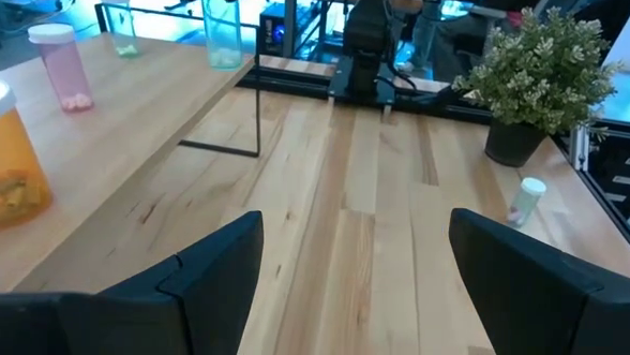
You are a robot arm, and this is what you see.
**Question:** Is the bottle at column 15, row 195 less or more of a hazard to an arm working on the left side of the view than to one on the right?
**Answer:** more

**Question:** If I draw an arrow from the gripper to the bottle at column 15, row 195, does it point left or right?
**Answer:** left

